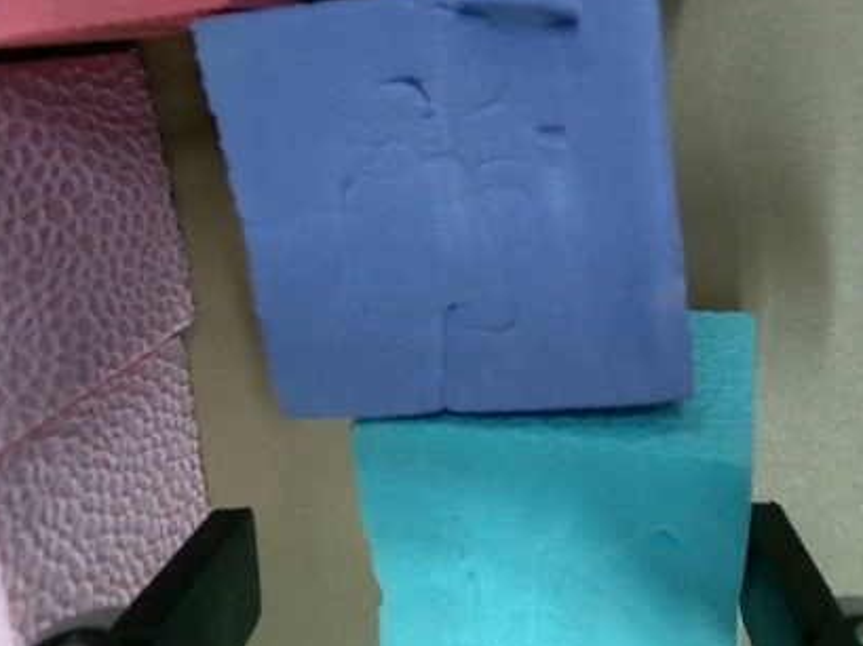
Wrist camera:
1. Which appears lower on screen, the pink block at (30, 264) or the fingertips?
The fingertips are lower in the image.
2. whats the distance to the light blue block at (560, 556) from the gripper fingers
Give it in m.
0.045 metres from the fingertips.
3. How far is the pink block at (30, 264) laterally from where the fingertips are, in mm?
76 millimetres left to line up with the pink block at (30, 264).
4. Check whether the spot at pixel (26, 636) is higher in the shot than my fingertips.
No.
